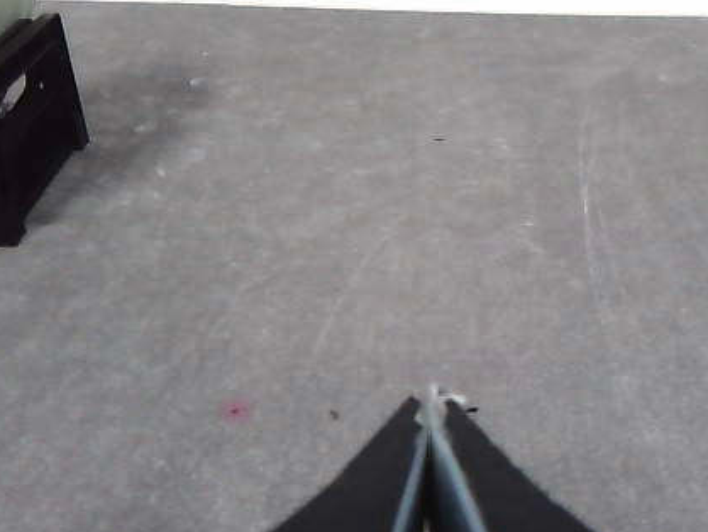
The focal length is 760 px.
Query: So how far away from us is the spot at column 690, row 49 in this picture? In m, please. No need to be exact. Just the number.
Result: 0.63
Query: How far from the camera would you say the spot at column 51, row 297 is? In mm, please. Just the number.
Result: 353
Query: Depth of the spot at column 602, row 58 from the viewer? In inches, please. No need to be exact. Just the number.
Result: 24
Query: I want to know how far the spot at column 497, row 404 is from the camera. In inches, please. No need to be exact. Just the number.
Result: 11
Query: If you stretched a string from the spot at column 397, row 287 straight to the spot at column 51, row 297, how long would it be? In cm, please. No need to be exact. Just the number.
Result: 15
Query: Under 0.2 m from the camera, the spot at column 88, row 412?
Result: No
